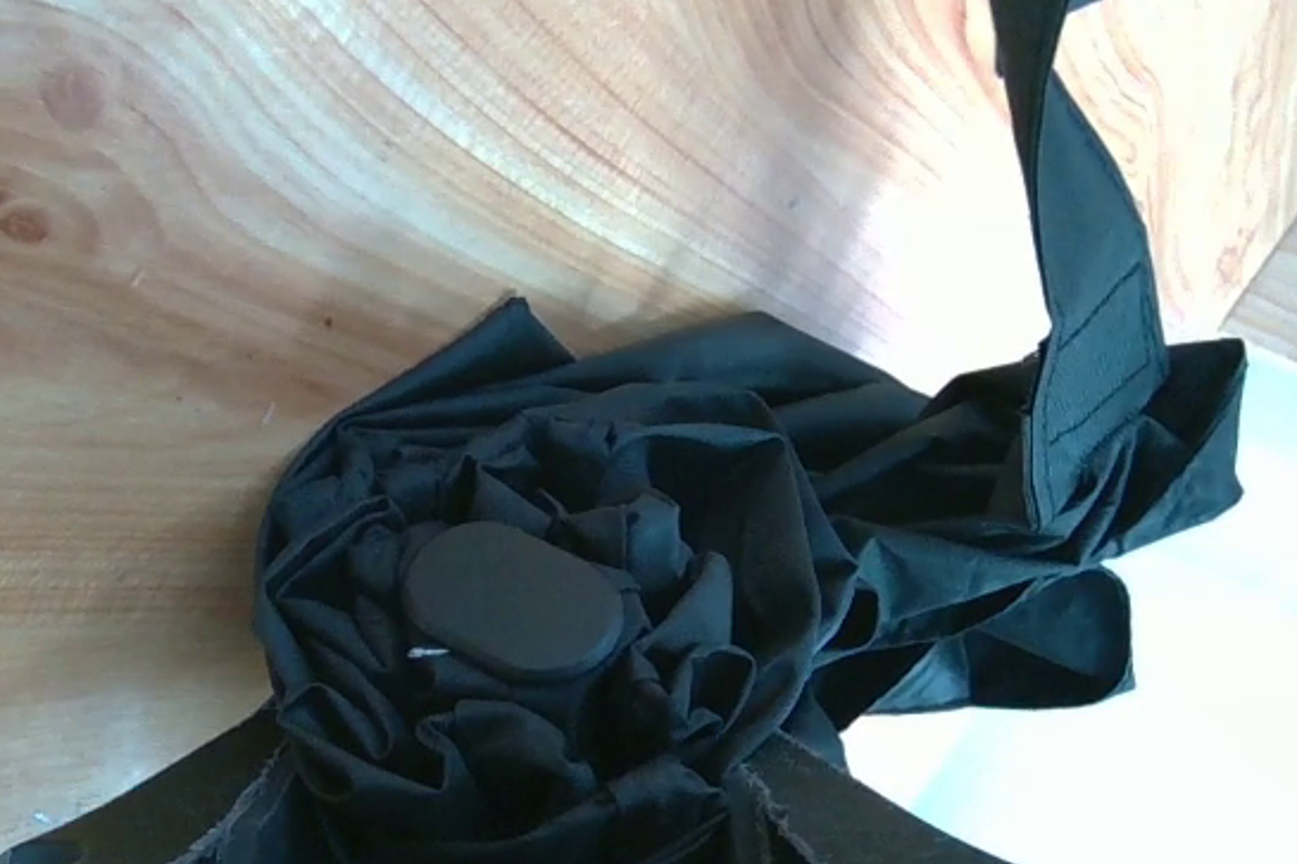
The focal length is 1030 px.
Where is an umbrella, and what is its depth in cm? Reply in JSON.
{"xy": [562, 501], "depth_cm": 12.9}
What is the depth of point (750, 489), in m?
0.138
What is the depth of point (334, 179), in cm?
10.6
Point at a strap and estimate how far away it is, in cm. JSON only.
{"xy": [1086, 215], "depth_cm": 14.6}
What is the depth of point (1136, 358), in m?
0.157
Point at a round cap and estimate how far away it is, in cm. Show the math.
Location: (515, 600)
Endpoints: (413, 557), (612, 653)
Apparent size = √((612 − 413)² + (653 − 557)²) = 221 px
True size ≈ 2.4 cm
Distance from the camera = focal length × true size ÷ apparent size = 1030 × 2.4 ÷ 221 = 11.2 cm
